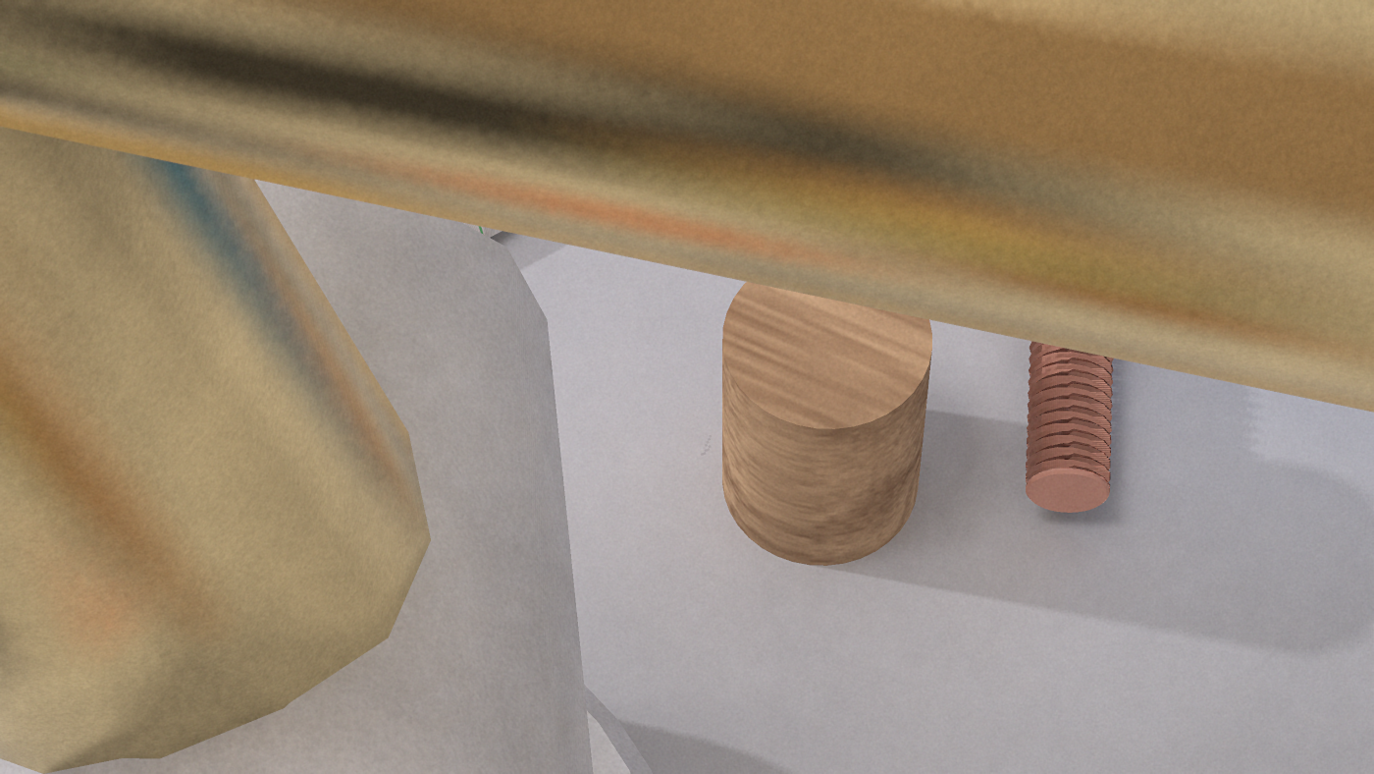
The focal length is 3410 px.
Which lies at a shorter distance from the camera: the cylinder near (821, 422) or point (544, 339)? point (544, 339)
please estimate depth for point (457, 464)
(Unit: cm) Number only. 46
How far is point (92, 159) from where the picture was taken? (Unit: cm) Number only. 35
Based on this photo, what's the distance between the cylinder near (821, 422) and point (1202, 299)? (Unit: cm) Number only. 27
I need the depth offset of point (571, 639) relative to point (1202, 299), please. (Unit: cm) Number only. 15
